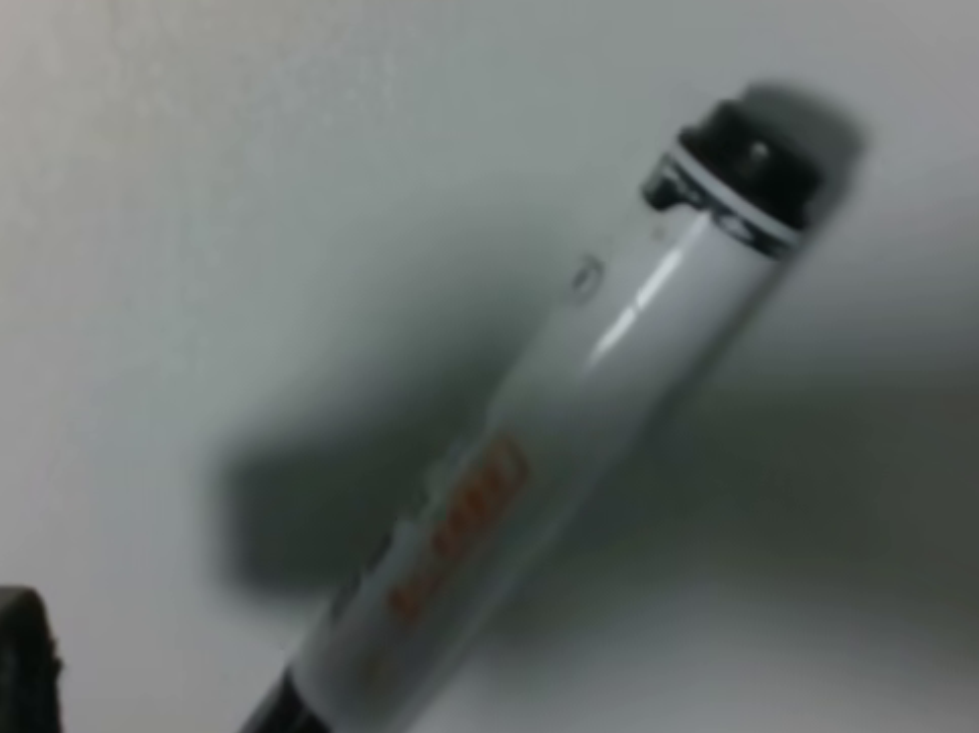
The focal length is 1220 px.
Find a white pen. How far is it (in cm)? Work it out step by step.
Pixel: (651, 306)
Endpoints: (439, 464), (546, 544)
Size in the image = √((546 - 439)² + (544 - 464)²) = 134 px
Real size ≈ 1.4 cm
Distance = focal length × real size / size in the image = 1220 × 1.4 / 134 = 12.7 cm
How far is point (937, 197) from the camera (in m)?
0.125
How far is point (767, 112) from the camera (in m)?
0.122
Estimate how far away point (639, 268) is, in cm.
11.8
